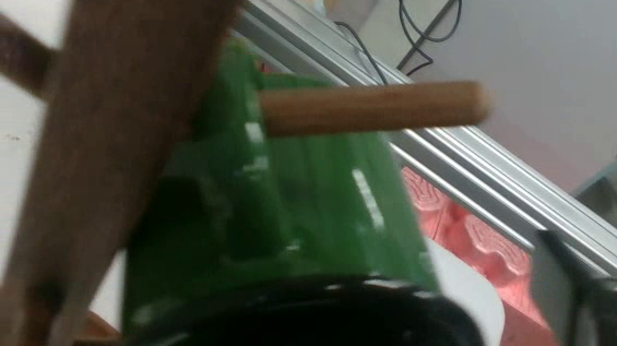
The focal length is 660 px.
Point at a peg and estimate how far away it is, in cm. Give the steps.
Location: (371, 108)
Edges: (263, 114), (490, 101)
Size in pixels = sqrt((490 - 263)**2 + (114 - 101)**2) = 227 px
Real size ~ 4.4 cm
Distance = focal length * real size / size in pixels = 660 * 4.4 / 227 = 12.8 cm
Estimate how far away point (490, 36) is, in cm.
82.2
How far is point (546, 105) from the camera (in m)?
0.852
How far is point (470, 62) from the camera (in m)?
0.848
